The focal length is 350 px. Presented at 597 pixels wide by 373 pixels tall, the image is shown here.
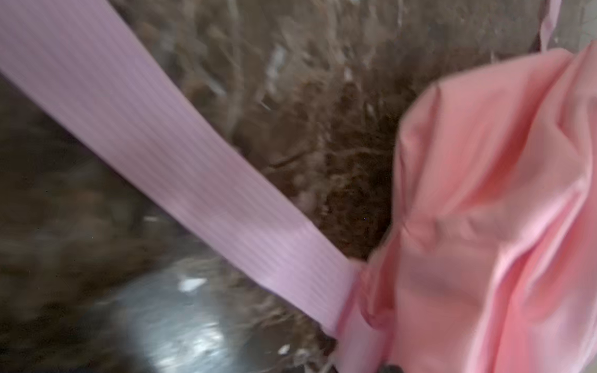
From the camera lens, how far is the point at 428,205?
13.7 centimetres

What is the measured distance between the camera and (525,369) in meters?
0.125

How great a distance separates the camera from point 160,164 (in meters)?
0.103

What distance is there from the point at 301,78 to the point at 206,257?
6.7 cm

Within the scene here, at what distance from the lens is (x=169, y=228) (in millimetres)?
108

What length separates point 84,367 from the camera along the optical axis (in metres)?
0.100

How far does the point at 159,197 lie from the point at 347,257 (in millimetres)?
91

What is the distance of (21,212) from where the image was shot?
3.37 inches

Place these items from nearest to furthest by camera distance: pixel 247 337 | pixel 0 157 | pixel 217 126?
pixel 0 157 → pixel 217 126 → pixel 247 337

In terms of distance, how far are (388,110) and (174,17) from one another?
0.103 metres

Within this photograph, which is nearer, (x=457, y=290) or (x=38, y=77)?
(x=38, y=77)

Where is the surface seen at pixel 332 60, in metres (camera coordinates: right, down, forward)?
(0.014, -0.047, 0.137)

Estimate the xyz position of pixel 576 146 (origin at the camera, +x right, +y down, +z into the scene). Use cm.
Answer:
(10.2, -1.4, 11.6)

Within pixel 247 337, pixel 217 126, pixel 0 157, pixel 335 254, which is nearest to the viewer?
pixel 0 157

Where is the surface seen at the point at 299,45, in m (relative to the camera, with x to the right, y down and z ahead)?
(0.001, -0.047, 0.125)

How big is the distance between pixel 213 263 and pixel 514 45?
0.884 feet

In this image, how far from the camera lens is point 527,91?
139mm

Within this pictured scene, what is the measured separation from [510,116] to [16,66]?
0.519 ft

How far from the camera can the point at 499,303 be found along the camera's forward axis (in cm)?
12.4

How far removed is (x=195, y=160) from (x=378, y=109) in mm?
90

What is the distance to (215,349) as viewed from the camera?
0.127 meters

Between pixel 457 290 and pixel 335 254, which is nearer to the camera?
pixel 457 290

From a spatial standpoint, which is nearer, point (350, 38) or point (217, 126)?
point (217, 126)
